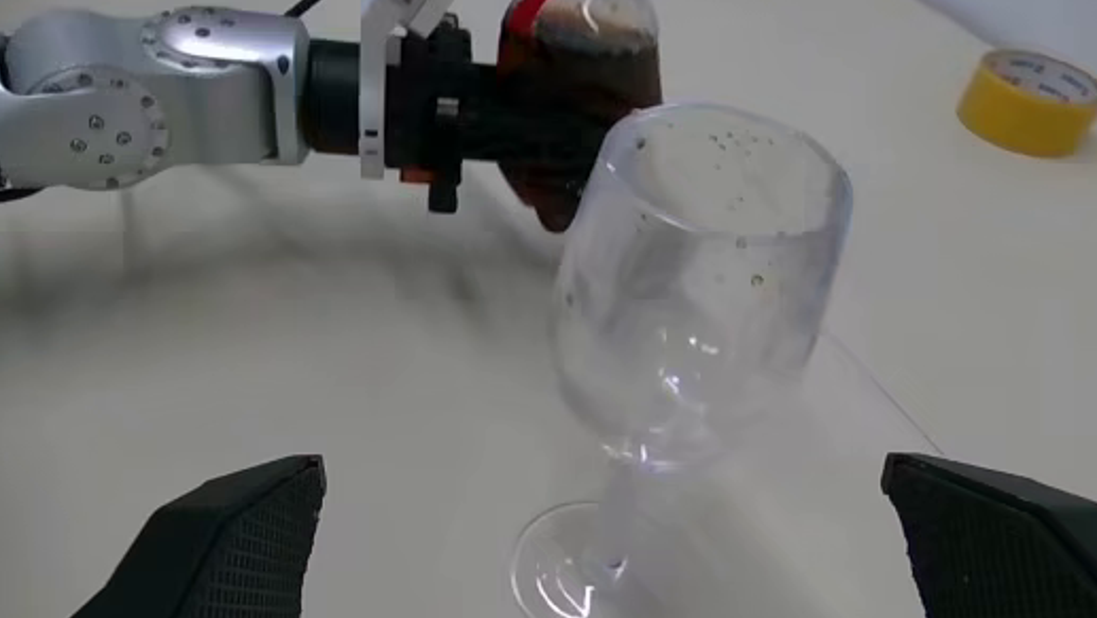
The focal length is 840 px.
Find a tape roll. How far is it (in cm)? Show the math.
Position in the image: (1028, 103)
Edge pixels: (972, 78), (1089, 129)
Apparent size = sqrt((1089 - 972)^2 + (129 - 78)^2) = 128 px
Real size ≈ 9.0 cm
Depth = focal length * real size / apparent size = 840 * 9.0 / 128 = 59.1 cm
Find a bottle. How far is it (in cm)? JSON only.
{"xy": [580, 28], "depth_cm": 34.0}
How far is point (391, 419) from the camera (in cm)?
36.3
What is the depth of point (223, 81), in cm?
33.6
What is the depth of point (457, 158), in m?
0.37
